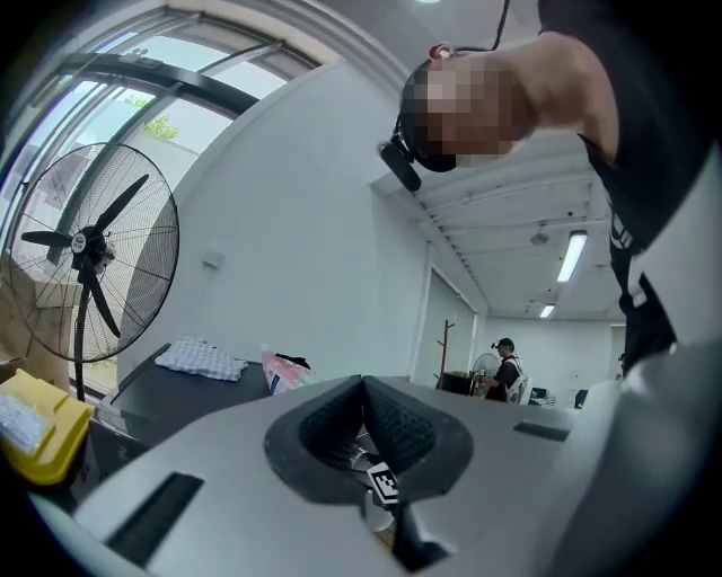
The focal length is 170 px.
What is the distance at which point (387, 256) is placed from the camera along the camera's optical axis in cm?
165.5

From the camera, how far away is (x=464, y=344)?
147.44 inches

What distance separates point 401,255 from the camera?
70.75 inches

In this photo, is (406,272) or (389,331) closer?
(389,331)

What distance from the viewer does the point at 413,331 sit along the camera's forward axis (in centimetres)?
196.4

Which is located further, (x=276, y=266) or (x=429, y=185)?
(x=429, y=185)

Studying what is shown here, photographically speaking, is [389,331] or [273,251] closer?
[273,251]

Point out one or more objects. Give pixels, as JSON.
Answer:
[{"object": "fan", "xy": [85, 253]}]

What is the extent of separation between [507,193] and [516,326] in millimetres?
4617

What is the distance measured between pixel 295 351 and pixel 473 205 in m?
2.324

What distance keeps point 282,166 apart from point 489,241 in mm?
2720

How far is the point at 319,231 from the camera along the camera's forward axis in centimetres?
118.1

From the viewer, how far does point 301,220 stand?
109.2 centimetres

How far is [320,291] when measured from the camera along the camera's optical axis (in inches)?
46.80

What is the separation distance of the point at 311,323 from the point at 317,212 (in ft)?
2.645

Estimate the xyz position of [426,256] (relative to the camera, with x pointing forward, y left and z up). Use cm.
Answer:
(216.5, -87.9, 43.2)

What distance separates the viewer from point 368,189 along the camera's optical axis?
1.492 m

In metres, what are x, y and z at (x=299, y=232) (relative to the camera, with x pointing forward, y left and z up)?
(1.082, 0.415, 0.379)
